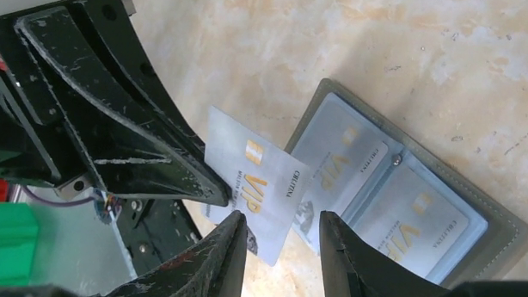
Question: From the viewpoint of someone looking back toward the camera, is the grey card holder @ [485, 228] on their right or left?
Answer: left

Question: Looking at a transparency of this image from its reverse side, is the grey card holder @ [485, 228] to the left or right?
Answer: left

